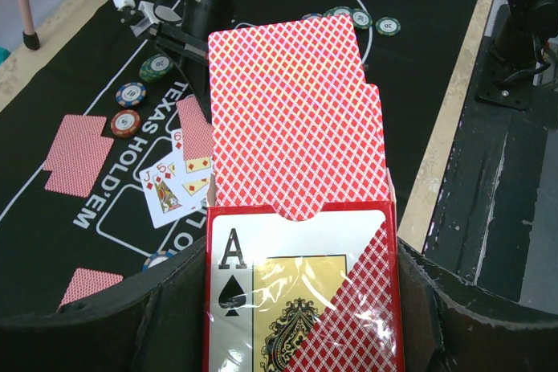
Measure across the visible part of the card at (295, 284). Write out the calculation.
Actual span ≈ 3.9 cm
Edges: (293, 222), (298, 348)
Apparent span = sqrt((298 - 293)^2 + (348 - 222)^2) = 126 px
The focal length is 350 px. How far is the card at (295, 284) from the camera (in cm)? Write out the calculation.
Depth = focal length * actual span / apparent span = 350 * 3.9 / 126 = 10.8 cm
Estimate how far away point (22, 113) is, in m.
0.502
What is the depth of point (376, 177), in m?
0.123
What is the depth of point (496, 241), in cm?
39.9
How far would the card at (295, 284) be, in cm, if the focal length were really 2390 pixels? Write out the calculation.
Depth = focal length * actual span / apparent span = 2390 * 3.9 / 126 = 74.0 cm
